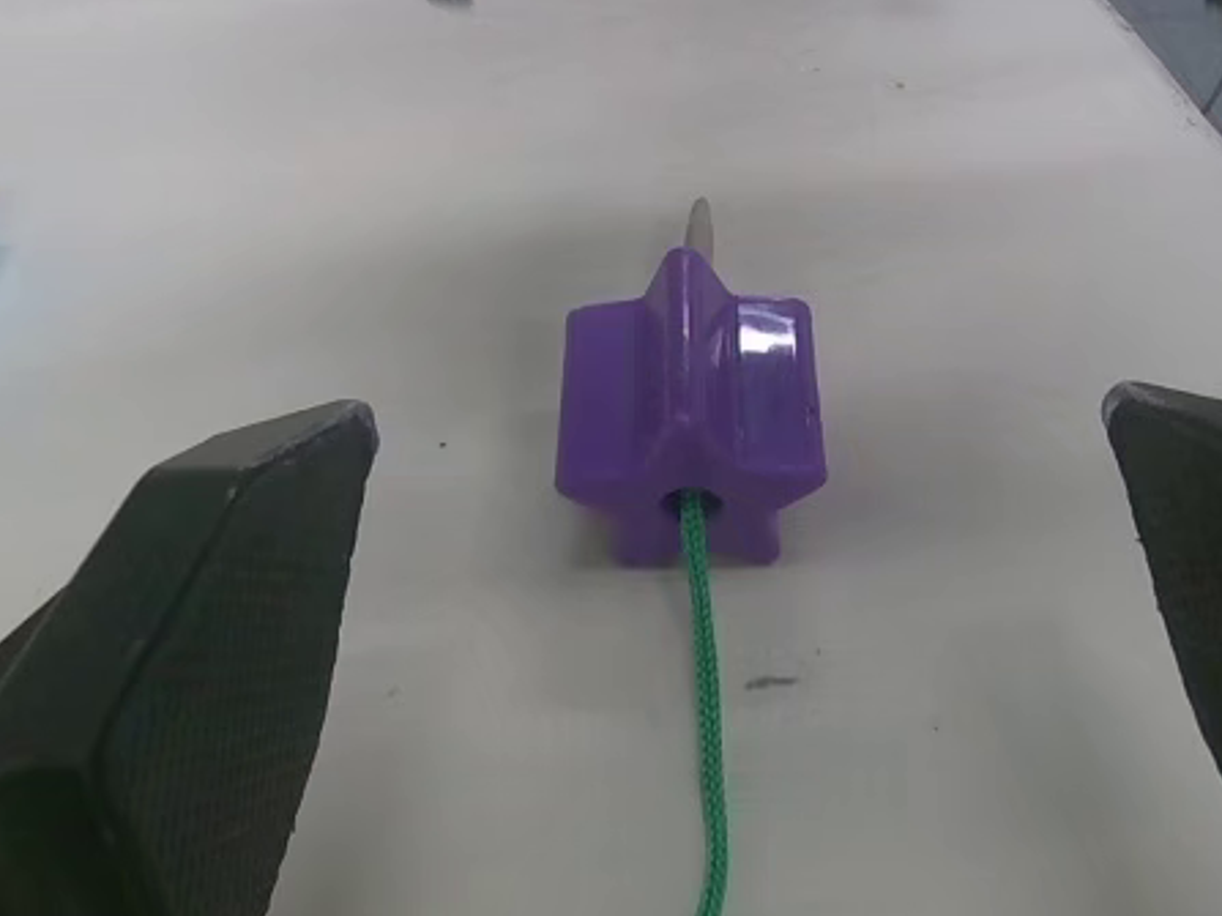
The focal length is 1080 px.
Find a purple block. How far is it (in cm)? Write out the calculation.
Pixel: (690, 381)
Endpoints: (561, 407), (816, 407)
Apparent size = 816 - 561 = 255 px
Physical size ≈ 3.2 cm
Distance from the camera = focal length * physical size / apparent size = 1080 * 3.2 / 255 = 13.6 cm
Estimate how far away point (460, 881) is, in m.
0.114
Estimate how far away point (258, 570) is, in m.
0.075
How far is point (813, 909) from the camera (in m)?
0.110
